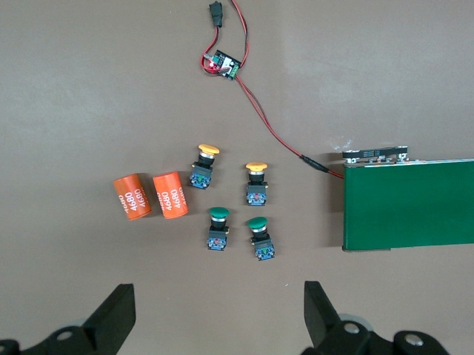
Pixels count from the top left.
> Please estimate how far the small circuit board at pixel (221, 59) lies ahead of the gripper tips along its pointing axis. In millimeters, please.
around 363 mm
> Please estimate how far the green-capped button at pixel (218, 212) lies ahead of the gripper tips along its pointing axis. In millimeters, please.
around 377 mm
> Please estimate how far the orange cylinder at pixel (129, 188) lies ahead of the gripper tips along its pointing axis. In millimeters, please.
around 359 mm
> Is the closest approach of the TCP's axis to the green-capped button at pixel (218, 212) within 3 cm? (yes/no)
no
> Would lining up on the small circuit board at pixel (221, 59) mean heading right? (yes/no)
no
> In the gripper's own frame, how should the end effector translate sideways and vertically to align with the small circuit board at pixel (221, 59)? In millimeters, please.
left by 23 mm; up by 245 mm
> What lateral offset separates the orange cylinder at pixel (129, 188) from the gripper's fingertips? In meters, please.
left by 0.191 m
